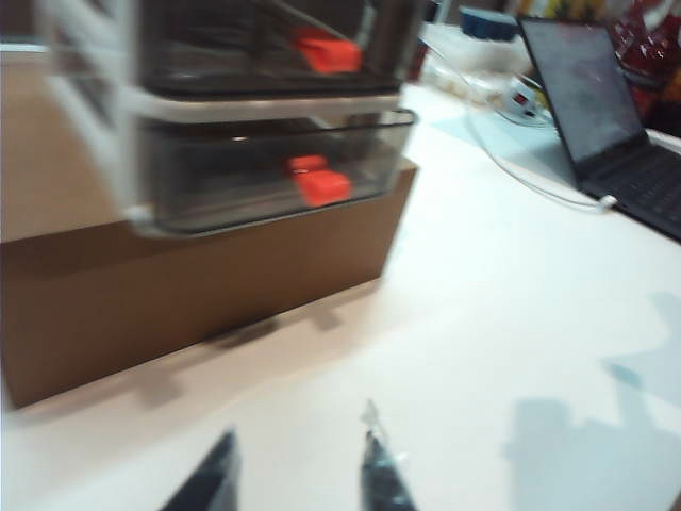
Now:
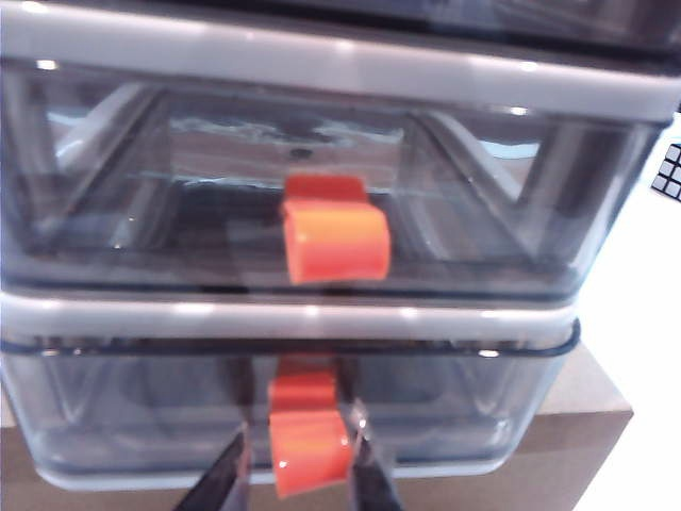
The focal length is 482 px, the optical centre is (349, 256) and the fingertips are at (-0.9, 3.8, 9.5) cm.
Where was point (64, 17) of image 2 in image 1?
out of view
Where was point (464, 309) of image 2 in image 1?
[367, 96]
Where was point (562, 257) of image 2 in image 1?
[391, 71]
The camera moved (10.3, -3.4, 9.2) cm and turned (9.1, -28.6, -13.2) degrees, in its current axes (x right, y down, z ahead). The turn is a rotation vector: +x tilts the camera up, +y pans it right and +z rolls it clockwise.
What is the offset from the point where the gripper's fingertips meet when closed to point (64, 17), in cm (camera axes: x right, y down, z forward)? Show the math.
In image 1: out of view, so can't triangulate
Depth: about 7.7 cm
Right of the camera = (x - centre x) * depth / focal length = (64 - 349) * 7.7 / 482 = -4.6 cm
Down from the camera = (y - centre y) * depth / focal length = (17 - 256) * 7.7 / 482 = -3.8 cm
From the fingertips = (right, down, depth) - fingertips = (-4.6, -3.8, 7.7) - (-0.9, 3.8, 9.5) = (-3.7, -7.6, -1.8) cm
Between the fingers? no
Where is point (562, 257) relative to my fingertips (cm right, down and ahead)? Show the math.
In image 1: (391, 71)
Lens distortion: small
With the camera's turn undone = (391, 71) rotated by (-9.1, 28.6, 13.2) degrees = (701, 173)
Shift in x = 701 - 562 = 139 px
Pixels from centre = 701 - 349 = 352 px
Depth = (focal length * move right - pixels from centre * move ahead) / shift = (482 * 10.3 - 352 * 9.2) / 139 = (4964.6 - 3238.4) / 139 = 1726.2 / 139 = 12.4 cm
Right of the camera = (x - centre x) * depth / focal length = (562 - 349) * 12.4 / 482 = 5.5 cm
Down from the camera = (y - centre y) * depth / focal length = (257 - 256) * 12.4 / 482 = 0.0 cm
From the fingertips = (right, down, depth) - fingertips = (5.5, 0.0, 12.4) - (-0.9, 3.8, 9.5) = (6.4, -3.8, 2.9) cm
Between the fingers? no
